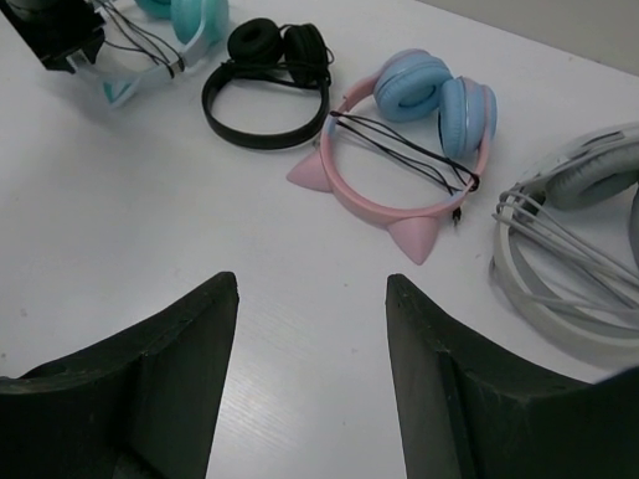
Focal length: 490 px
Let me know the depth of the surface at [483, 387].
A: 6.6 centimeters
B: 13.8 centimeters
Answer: A
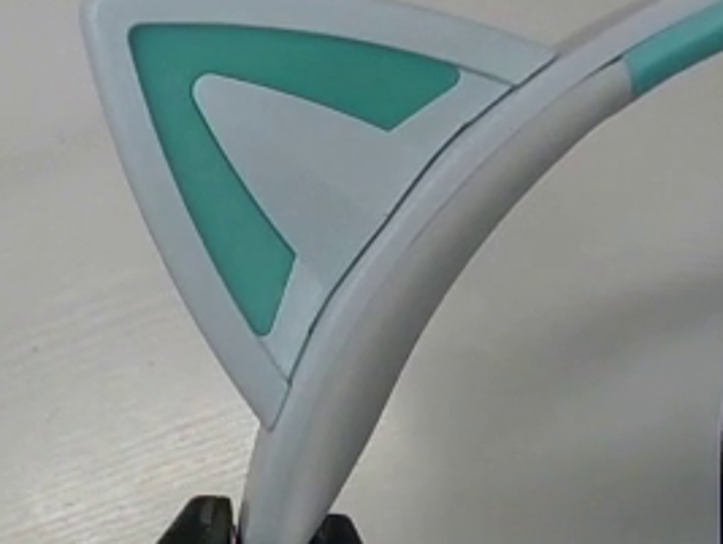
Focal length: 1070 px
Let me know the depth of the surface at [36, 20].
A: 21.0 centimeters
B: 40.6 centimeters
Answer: B
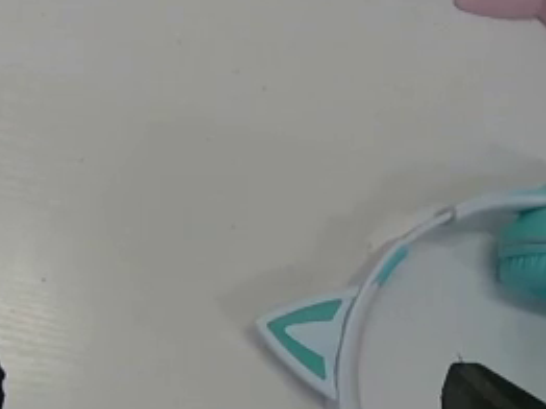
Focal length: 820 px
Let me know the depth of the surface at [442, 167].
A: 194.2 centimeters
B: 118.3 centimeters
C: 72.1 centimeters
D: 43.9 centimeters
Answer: D
